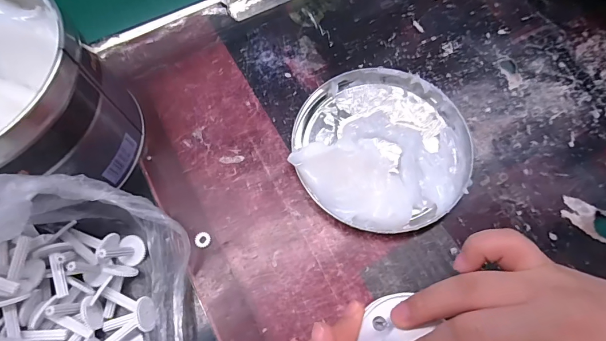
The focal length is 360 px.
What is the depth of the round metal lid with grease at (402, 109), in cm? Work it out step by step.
Endpoints: (291, 148), (473, 148)
Physical size: about 13.3 cm
Apparent size = 473 - 291 = 182 px
Depth = focal length * physical size / apparent size = 360 * 13.3 / 182 = 26.3 cm
